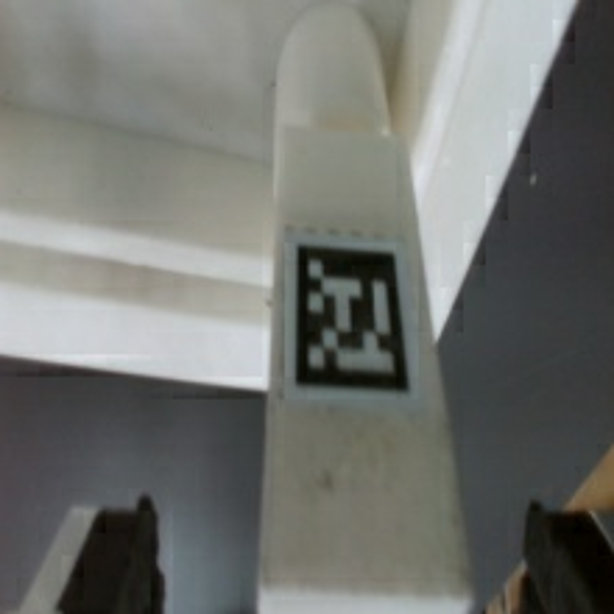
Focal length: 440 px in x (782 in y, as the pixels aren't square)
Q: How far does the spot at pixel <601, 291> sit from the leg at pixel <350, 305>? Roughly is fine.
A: That's roughly 16 cm.
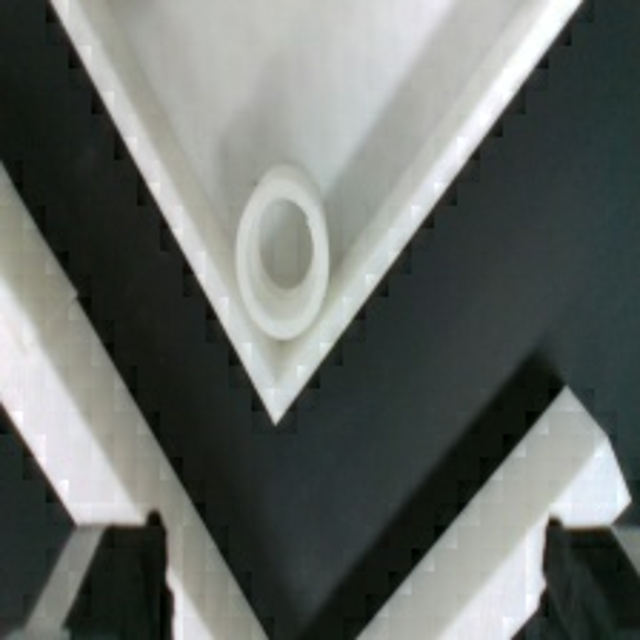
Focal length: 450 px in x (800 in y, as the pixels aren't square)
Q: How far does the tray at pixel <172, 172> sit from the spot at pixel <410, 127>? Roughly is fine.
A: That's roughly 10 cm.
